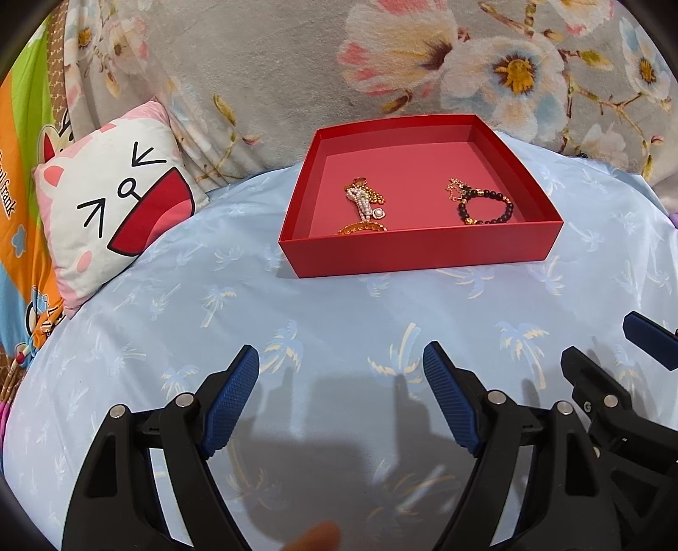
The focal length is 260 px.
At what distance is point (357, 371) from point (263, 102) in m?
0.421

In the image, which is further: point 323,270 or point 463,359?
point 323,270

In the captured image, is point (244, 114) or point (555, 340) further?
point (244, 114)

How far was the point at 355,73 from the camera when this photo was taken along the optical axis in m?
0.296

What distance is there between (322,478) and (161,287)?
0.957 ft

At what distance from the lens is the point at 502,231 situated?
16.9cm

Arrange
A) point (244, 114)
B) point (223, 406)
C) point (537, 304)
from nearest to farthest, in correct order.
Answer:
point (223, 406) < point (537, 304) < point (244, 114)

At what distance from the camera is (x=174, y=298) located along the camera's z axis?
0.831 feet

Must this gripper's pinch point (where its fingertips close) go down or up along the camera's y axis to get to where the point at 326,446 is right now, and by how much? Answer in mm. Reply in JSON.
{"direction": "down", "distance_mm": 59}

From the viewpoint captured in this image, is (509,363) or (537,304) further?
(537,304)

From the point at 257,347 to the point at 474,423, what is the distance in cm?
16.0

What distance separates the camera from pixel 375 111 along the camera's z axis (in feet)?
1.131

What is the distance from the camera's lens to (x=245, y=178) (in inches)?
17.99

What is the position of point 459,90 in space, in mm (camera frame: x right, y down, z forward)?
(177, -273, 282)

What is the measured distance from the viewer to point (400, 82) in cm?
29.4

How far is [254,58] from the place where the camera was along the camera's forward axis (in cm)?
28.7

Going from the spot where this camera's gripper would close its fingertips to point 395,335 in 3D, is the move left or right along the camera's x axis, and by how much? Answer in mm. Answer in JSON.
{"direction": "right", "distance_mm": 39}

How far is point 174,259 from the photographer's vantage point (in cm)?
32.2

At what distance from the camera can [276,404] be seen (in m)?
0.145

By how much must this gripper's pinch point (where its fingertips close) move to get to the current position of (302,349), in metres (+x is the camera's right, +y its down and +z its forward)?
(-0.026, 0.017, 0.046)

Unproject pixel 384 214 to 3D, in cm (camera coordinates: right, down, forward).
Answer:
(4.8, -6.3, 26.5)

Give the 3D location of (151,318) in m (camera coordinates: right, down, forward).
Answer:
(-0.210, 0.048, 0.233)

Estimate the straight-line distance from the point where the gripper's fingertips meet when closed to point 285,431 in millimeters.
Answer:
65

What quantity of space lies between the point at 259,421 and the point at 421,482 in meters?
0.101

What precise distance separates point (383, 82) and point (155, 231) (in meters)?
0.439

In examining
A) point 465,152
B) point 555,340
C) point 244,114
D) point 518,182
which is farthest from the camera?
point 244,114

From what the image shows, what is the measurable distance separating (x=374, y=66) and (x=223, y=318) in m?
0.376
